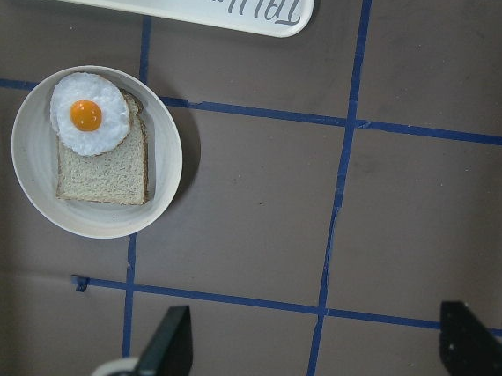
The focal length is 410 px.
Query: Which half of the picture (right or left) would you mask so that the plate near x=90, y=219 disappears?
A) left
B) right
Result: A
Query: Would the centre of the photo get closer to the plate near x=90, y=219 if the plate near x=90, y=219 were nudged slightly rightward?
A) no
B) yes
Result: B
